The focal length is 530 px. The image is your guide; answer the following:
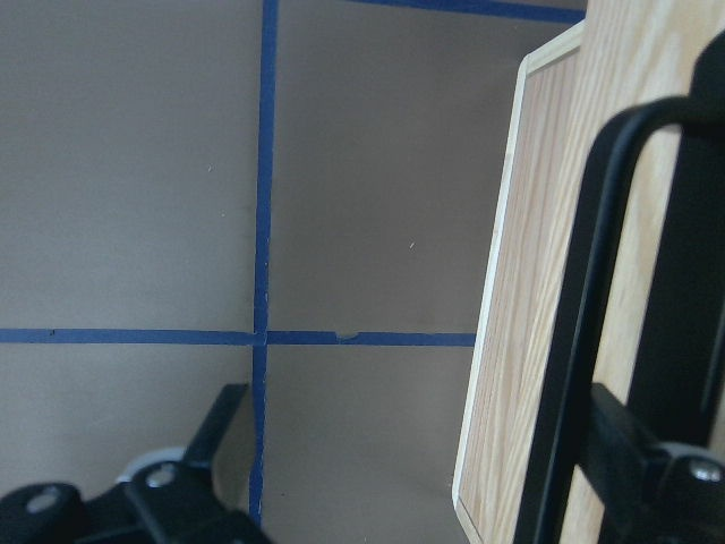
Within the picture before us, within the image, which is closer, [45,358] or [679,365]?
[679,365]

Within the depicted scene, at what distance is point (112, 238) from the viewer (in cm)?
35.5

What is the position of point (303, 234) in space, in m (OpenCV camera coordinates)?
(-0.048, -0.025, 0.370)

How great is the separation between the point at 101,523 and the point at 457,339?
32.2 centimetres

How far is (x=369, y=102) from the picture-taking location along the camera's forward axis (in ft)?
1.187

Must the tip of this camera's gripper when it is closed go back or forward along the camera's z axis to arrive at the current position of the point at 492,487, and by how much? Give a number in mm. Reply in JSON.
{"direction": "forward", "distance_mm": 179}

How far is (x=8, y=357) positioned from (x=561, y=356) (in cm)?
37.4

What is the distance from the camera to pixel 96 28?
1.098 ft

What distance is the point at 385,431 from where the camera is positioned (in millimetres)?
400

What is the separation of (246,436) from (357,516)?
309mm

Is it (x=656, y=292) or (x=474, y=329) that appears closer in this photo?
(x=656, y=292)

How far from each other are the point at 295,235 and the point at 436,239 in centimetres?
10.1

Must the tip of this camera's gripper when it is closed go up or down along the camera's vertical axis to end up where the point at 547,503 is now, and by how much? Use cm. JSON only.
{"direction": "down", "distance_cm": 1.9}

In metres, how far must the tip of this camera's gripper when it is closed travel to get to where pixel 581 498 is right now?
0.110

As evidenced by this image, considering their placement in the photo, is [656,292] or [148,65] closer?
[656,292]

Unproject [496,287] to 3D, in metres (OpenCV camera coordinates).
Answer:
(0.087, 0.012, 0.370)

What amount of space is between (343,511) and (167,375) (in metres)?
0.169

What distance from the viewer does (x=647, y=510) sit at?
0.087m

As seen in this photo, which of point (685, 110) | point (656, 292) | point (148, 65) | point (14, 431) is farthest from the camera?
point (14, 431)

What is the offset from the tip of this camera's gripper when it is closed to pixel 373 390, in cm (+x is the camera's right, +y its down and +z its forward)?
(-1.1, 5.1, 23.5)

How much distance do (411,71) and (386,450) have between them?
0.906 feet

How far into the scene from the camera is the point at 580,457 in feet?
0.458

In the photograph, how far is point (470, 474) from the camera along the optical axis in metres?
0.378

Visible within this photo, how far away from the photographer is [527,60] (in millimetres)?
359

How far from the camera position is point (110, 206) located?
352 millimetres

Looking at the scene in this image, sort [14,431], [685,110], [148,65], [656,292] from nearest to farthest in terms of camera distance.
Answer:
[685,110]
[656,292]
[148,65]
[14,431]

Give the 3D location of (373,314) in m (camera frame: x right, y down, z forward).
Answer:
(0.001, 0.032, 0.385)
